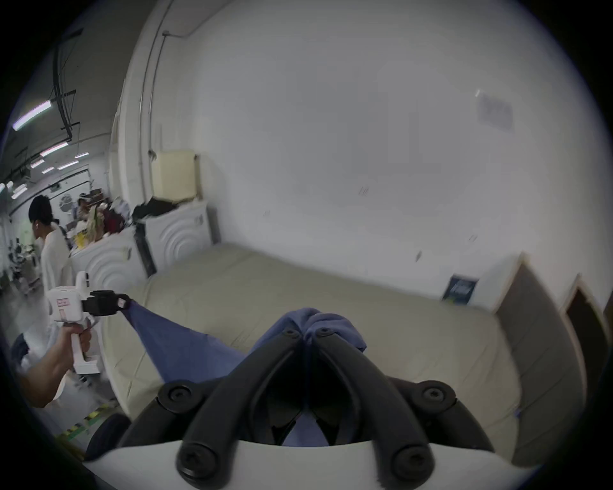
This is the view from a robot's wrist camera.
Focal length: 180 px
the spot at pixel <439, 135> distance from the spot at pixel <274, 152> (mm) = 929
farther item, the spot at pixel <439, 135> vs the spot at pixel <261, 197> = spot at pixel <261, 197>
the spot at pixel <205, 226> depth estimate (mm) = 1416
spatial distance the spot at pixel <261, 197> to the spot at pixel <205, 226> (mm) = 617
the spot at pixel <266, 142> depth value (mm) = 1038
